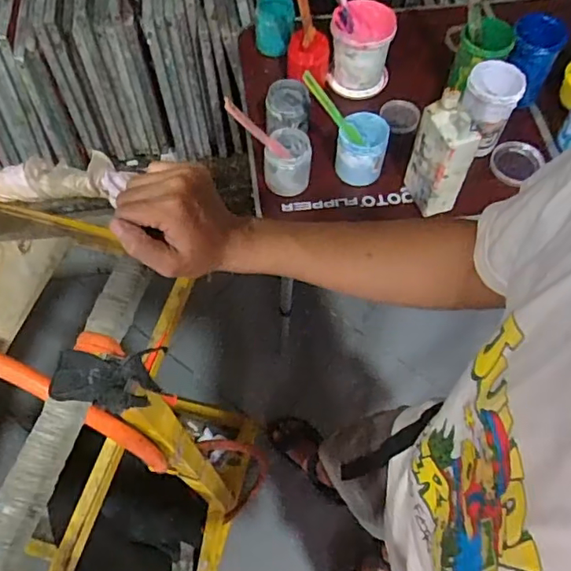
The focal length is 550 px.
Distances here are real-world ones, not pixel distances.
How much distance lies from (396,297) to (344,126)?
525mm

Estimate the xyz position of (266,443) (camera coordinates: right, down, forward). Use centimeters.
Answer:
(-5.1, 41.9, 145.2)

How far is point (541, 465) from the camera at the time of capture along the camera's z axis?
0.259 m

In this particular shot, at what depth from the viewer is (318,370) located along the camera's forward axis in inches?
60.94

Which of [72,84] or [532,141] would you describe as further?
[72,84]

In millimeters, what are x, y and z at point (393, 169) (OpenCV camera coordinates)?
(228, -245, 1151)

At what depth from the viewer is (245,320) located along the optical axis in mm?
1535

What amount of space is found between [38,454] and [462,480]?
0.298 meters

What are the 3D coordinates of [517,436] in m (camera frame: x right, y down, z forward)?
(0.124, 0.081, 0.291)

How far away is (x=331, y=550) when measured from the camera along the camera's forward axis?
134.9 cm

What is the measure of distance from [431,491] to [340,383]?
1109 millimetres

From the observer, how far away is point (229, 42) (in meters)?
1.327

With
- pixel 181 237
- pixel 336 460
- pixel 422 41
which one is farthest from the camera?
pixel 422 41

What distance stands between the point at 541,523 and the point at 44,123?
5.326 ft

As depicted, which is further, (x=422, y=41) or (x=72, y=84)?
(x=72, y=84)

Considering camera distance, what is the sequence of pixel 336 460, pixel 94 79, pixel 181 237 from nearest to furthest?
pixel 181 237 < pixel 336 460 < pixel 94 79

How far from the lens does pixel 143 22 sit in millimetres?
1416

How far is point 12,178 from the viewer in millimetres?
583

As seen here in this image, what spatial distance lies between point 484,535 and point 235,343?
1253mm

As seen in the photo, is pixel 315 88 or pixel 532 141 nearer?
pixel 315 88

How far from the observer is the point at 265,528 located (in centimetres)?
135.2

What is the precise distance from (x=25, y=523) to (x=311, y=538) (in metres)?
1.121

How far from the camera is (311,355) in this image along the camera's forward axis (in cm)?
154.4
